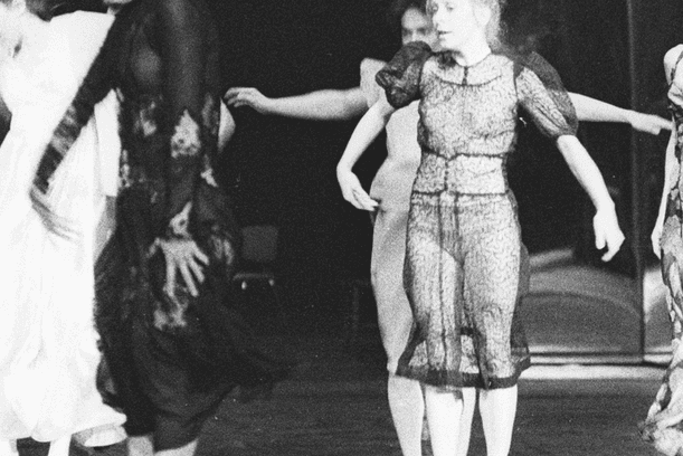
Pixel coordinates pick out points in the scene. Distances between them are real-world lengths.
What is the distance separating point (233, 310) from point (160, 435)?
1.18 feet

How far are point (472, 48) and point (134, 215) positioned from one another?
8.18ft

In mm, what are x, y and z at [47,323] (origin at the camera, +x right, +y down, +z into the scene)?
(-783, 255, 11978)

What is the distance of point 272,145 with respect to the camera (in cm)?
3116

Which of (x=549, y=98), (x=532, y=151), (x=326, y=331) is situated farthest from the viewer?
(x=326, y=331)

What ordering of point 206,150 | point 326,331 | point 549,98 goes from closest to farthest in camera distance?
point 206,150 → point 549,98 → point 326,331

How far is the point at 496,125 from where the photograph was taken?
11.2m

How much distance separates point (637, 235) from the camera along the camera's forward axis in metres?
21.6

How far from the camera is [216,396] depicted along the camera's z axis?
29.7 ft

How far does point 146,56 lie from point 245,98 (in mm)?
3503

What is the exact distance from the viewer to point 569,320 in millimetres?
21979

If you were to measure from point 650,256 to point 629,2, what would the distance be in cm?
151

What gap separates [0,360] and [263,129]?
1927 cm

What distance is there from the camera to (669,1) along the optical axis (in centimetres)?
2134

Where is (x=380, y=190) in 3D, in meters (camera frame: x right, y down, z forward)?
(0.11, -0.10, 12.46)

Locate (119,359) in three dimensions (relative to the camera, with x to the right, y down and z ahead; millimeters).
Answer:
(-445, 263, 9004)

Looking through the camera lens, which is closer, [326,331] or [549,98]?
[549,98]

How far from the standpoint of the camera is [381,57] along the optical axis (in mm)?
29672

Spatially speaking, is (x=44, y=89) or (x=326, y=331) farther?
(x=326, y=331)

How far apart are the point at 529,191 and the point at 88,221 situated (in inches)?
374

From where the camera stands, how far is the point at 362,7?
2921cm

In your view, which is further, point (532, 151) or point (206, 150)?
point (532, 151)

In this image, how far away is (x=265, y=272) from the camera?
29.4 metres
